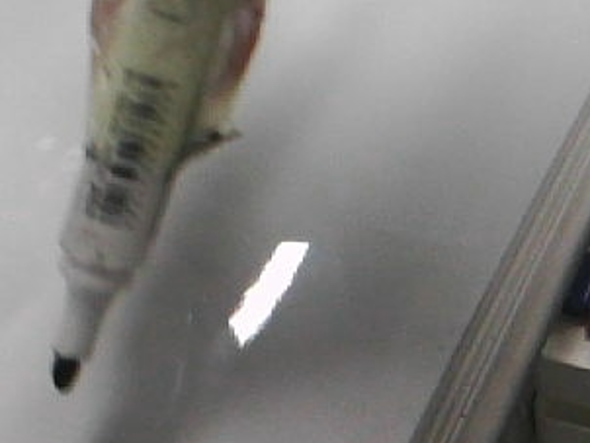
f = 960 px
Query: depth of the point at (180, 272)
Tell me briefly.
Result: 22.0 cm, roughly.
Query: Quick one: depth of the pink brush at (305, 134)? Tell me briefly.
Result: This image doesn't seem to have a pink brush in it.
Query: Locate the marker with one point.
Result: (159, 92)
